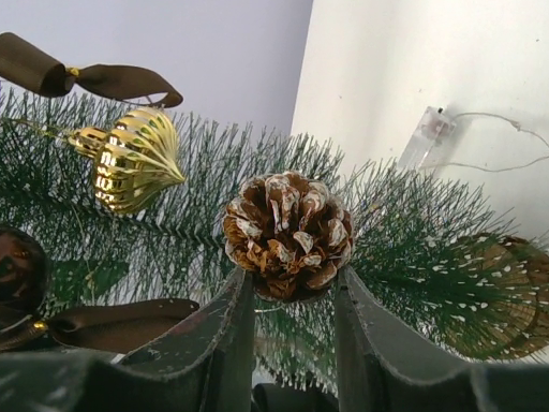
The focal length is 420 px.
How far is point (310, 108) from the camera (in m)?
0.62
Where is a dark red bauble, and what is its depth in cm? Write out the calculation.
Position in the image: (8, 267)
Opposite edges: (8, 226), (8, 327)
Size in the image = 327 − 226 = 101 px
Physical size ≈ 3.4 cm
Depth = focal length × physical size ÷ size in the image = 420 × 3.4 ÷ 101 = 14.1 cm
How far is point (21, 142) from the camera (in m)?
0.18
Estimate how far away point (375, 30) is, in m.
0.48
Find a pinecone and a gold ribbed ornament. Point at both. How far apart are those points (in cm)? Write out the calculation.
Pinecone: pixel (286, 229), depth ≈ 13.0 cm
Gold ribbed ornament: pixel (134, 155), depth ≈ 14.3 cm
Offset in the image plane ≈ 5.8 cm
Depth offset = 14.3 − 13.0 = 1.3 cm
Distance = √(offset in the image plane² + depth offset²) = √(5.8² + 1.3²) = 5.9 cm
